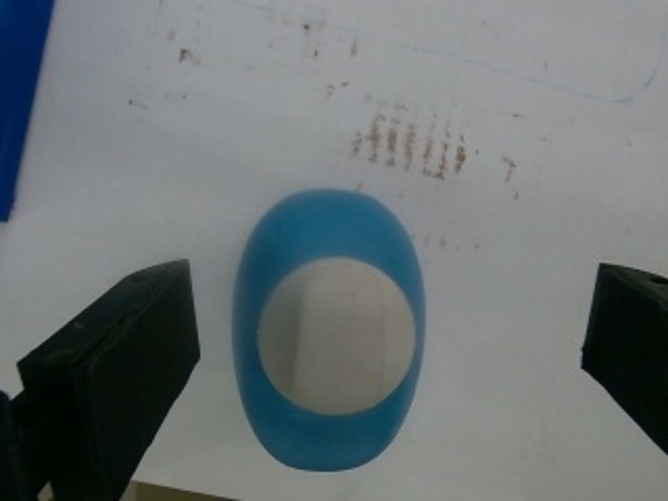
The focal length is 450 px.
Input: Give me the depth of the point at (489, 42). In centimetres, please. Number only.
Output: 28.6
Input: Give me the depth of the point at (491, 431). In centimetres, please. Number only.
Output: 28.9
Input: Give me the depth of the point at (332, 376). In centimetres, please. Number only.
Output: 8.6
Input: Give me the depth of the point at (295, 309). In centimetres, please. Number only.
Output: 8.6
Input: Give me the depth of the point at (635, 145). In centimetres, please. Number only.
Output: 29.3
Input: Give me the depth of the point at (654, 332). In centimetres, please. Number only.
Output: 7.5
